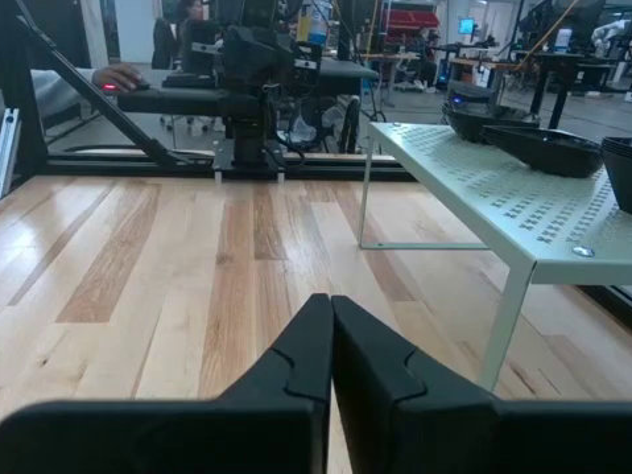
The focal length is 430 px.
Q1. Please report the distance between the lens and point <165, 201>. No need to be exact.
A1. 63 cm

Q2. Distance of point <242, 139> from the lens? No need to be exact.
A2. 73 cm

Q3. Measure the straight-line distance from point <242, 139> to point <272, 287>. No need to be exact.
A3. 37 cm

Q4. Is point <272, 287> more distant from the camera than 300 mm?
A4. Yes

